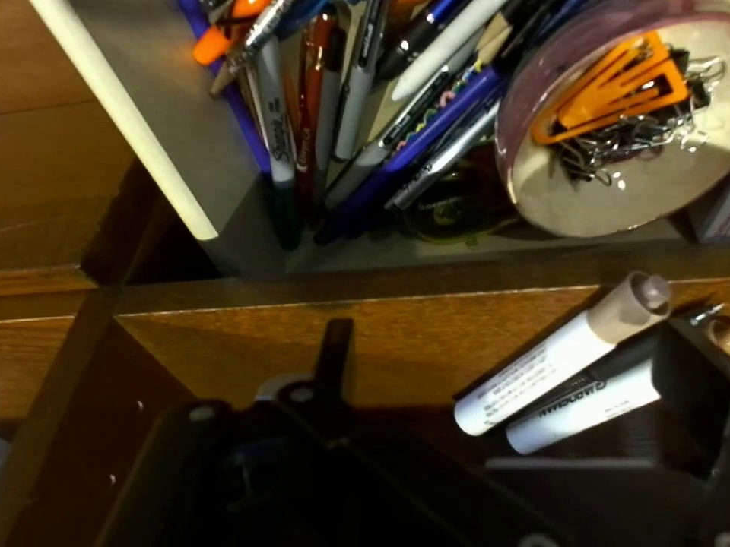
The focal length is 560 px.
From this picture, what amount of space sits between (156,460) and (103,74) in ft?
0.51

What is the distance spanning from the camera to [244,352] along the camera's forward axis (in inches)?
9.81

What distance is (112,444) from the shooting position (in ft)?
0.75

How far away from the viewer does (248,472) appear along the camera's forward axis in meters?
0.11

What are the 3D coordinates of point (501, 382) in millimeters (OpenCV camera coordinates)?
(57, 45, 227)

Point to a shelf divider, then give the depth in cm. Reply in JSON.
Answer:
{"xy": [56, 425], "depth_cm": 20.4}

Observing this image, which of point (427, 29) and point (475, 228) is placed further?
point (475, 228)

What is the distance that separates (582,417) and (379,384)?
91 mm

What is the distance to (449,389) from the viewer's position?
0.26 m

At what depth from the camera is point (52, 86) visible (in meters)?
0.34

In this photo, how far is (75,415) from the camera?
0.694ft

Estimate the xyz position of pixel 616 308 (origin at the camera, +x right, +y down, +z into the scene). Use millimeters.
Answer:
(82, 12, 176)

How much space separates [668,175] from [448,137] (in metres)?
0.10

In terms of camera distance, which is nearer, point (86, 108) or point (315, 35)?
point (315, 35)

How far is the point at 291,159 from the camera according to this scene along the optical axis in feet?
0.96

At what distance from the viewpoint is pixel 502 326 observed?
0.21 m

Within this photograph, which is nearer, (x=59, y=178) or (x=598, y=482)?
(x=598, y=482)

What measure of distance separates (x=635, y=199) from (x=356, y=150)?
141 mm
